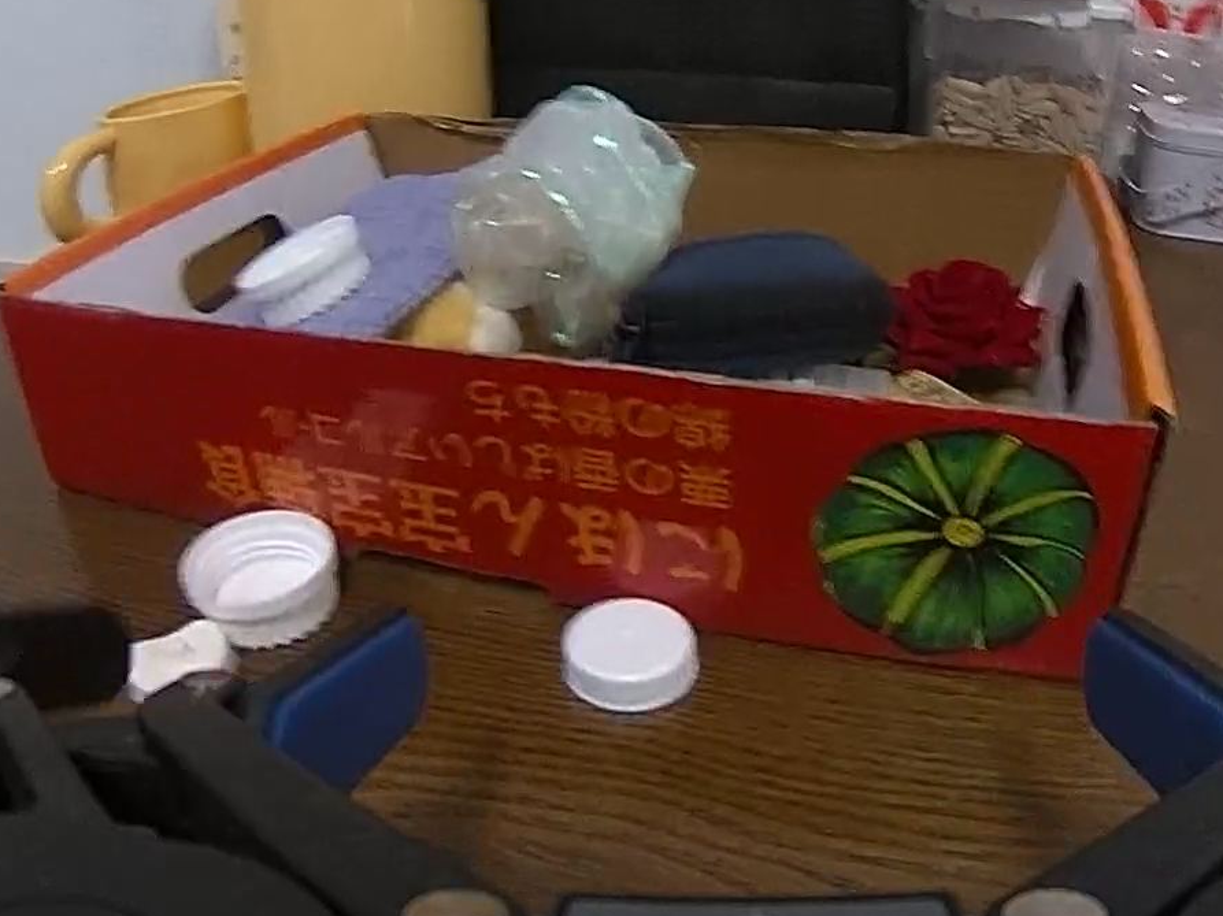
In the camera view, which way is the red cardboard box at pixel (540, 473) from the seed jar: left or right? Left.
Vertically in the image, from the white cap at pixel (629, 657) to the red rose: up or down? Up.
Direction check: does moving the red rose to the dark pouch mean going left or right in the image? Left.
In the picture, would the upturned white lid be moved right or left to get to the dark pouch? Right.
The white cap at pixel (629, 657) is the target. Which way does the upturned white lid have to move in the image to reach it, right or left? Right.
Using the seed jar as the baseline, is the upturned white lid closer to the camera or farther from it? Closer.
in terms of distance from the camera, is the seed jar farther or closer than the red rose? Farther.
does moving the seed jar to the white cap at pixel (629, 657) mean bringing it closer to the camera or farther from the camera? Closer.
